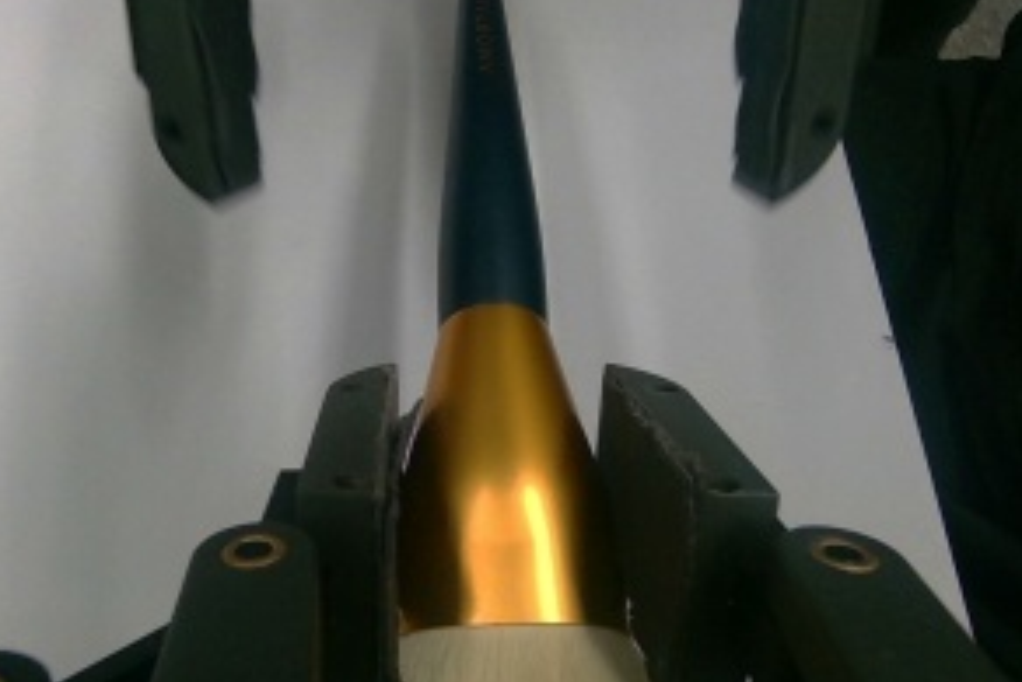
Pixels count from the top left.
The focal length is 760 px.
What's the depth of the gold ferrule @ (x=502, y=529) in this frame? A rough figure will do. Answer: Roughly 0.08 m
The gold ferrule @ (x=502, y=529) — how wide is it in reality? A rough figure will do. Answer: Roughly 0.02 m
